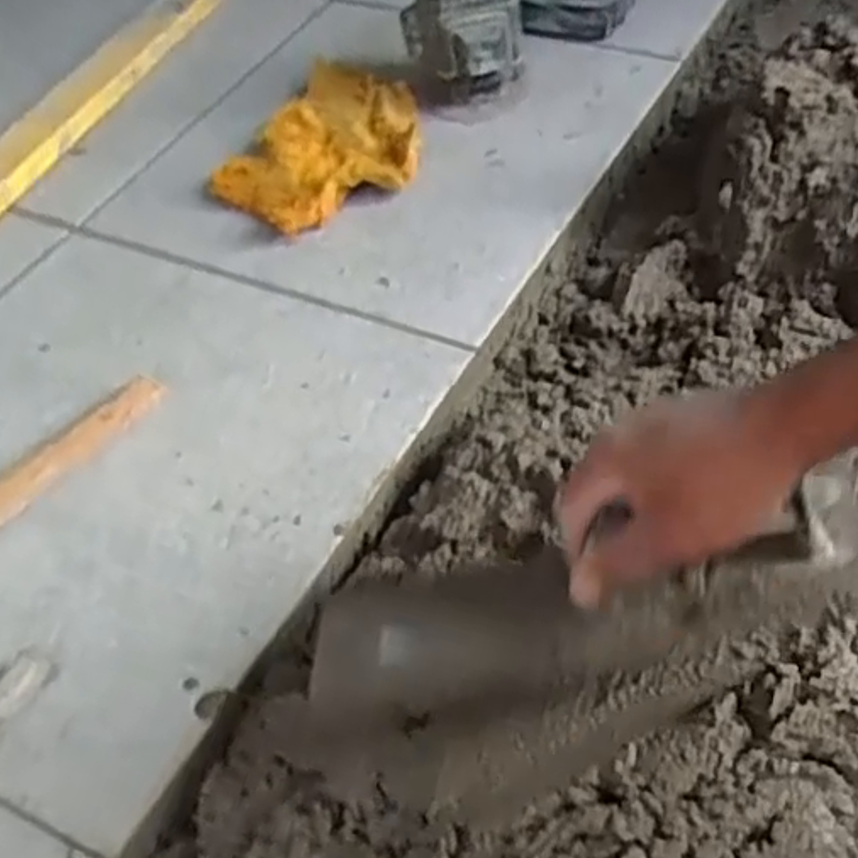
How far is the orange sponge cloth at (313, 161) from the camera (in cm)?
87.0
